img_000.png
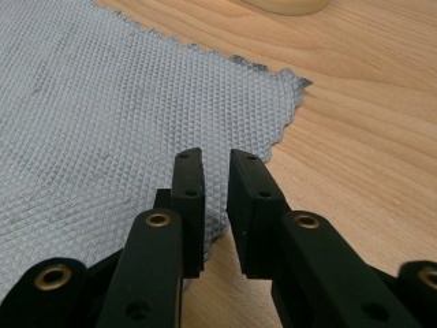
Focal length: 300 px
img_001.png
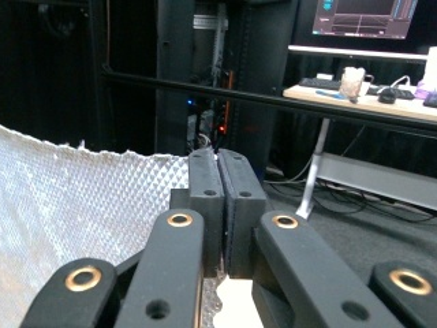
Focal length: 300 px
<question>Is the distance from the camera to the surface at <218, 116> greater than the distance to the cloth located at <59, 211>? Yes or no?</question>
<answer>yes</answer>
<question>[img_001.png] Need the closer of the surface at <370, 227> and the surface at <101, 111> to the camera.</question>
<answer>the surface at <101, 111></answer>
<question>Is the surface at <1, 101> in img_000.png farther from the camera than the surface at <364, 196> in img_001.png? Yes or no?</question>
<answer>no</answer>
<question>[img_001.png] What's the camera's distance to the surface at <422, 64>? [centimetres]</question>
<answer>roughly 132.1 centimetres</answer>
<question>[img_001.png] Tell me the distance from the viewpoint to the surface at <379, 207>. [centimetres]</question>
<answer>roughly 186.9 centimetres</answer>
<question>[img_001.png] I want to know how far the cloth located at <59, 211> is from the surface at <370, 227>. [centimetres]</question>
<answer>roughly 179.1 centimetres</answer>
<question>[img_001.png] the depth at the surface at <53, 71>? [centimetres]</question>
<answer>roughly 129.9 centimetres</answer>
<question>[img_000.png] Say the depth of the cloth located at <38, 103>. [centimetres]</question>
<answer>roughly 14.3 centimetres</answer>
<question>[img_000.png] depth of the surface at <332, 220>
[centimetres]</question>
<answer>roughly 12.6 centimetres</answer>
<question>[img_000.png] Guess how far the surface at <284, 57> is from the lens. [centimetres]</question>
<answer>roughly 17.7 centimetres</answer>
